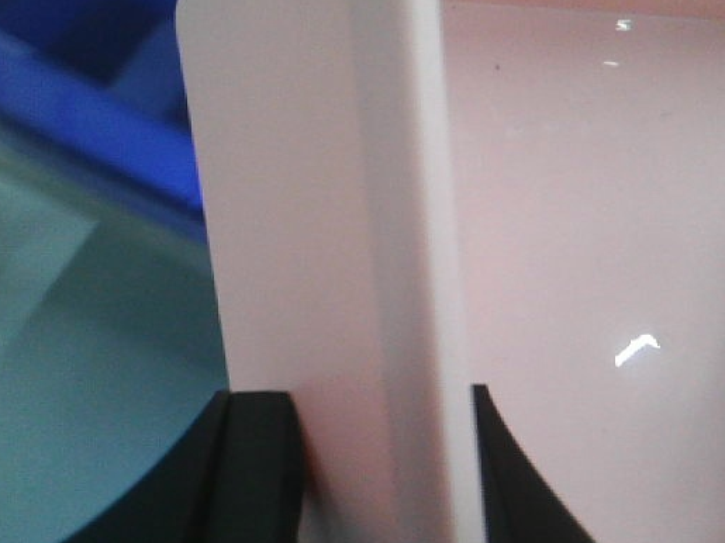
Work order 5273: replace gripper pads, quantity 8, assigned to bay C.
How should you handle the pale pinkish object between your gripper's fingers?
Hold it with a gentle, steady grip and move it slowly so it doesn't slip or get squeezed out of shape.

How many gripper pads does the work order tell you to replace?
8 gripper pads

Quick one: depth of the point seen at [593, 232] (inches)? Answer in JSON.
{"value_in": 9}

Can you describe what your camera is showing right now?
A pale pinkish object fills much of the view very close up, with dark gripper fingers at the bottom and a blurry blue object and a greenish-grey surface at the left.

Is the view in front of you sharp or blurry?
It is mostly blurry, with the background at the left especially out of focus.

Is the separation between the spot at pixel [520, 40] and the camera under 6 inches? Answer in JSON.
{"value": false}

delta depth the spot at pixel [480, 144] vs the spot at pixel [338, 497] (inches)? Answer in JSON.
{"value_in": 4}

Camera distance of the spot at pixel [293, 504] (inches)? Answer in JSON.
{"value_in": 4}

